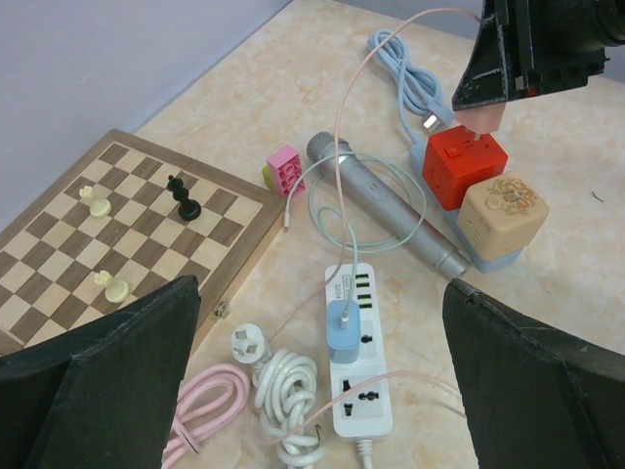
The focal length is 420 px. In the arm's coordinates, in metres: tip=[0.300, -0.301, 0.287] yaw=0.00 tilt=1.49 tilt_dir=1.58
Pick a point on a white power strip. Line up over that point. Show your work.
White power strip: at (362, 412)
Where the gripper would land: (350, 426)
Offset right in the picture ≈ 0.010 m
Offset up in the picture ≈ 0.011 m
Picture right, in the arm's axes = (cos(yaw), sin(yaw)) = (cos(0.00), sin(0.00)) = (1.000, 0.000)
Picture up, in the arm's axes = (-sin(yaw), cos(yaw)) = (0.000, 1.000)
Move = offset right × picture right + offset up × picture up = 0.010 × (1.000, 0.000) + 0.011 × (0.000, 1.000) = (0.010, 0.011) m
New position = tip + move = (0.300, -0.301) + (0.010, 0.011) = (0.310, -0.290) m
Distance to move = √(0.010² + 0.011²) = 0.015 m
Lined up already (within 0.02 m)? 0.015 < 0.02, so yes
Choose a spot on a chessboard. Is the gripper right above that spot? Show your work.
Chessboard: at (23, 293)
Where the gripper would land: (350, 426)
Offset right in the picture ≈ -0.341 m
Offset up in the picture ≈ 0.136 m
Picture right, in the arm's axes = (cos(yaw), sin(yaw)) = (cos(0.00), sin(0.00)) = (1.000, 0.000)
Picture up, in the arm's axes = (-sin(yaw), cos(yaw)) = (0.000, 1.000)
Move = offset right × picture right + offset up × picture up = -0.341 × (1.000, 0.000) + 0.136 × (0.000, 1.000) = (-0.341, 0.136) m
New position = tip + move = (0.300, -0.301) + (-0.341, 0.136) = (-0.041, -0.165) m
Distance to move = √((-0.341)² + 0.136²) = 0.367 m
Lined up (within 0.02 m)? 0.367 ≥ 0.02, so no
